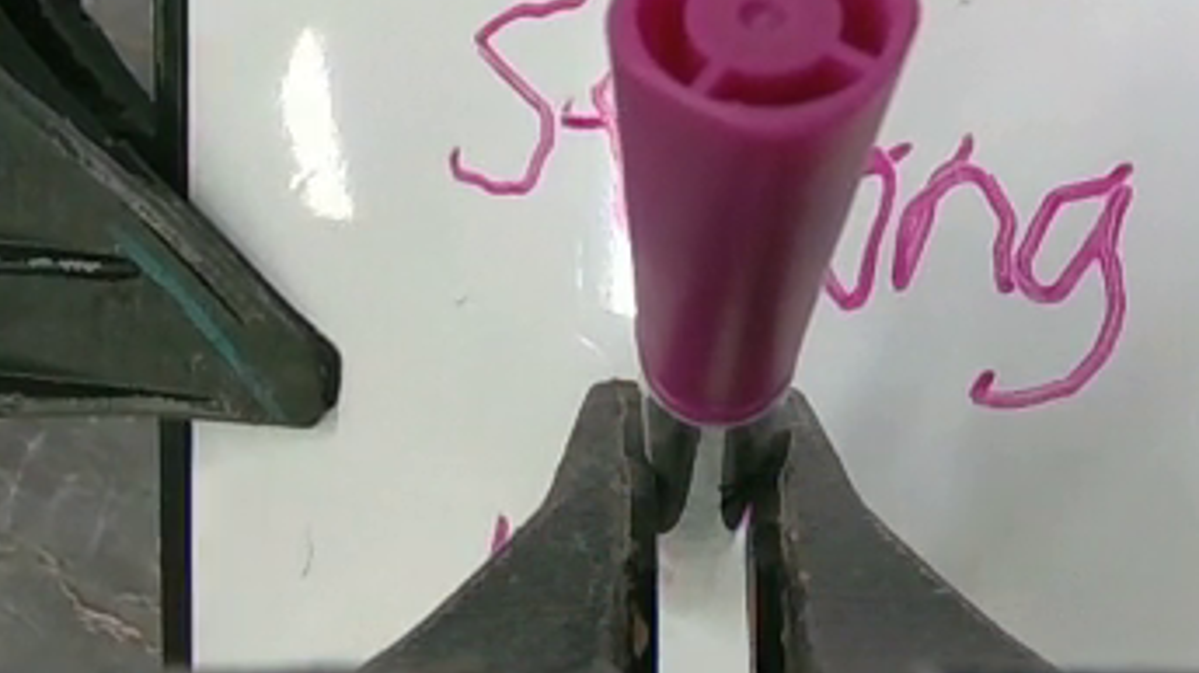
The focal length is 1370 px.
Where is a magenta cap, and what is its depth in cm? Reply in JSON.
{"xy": [761, 29], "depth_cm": 6.0}
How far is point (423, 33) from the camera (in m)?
0.203
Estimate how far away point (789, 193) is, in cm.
6.6
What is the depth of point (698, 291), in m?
0.077
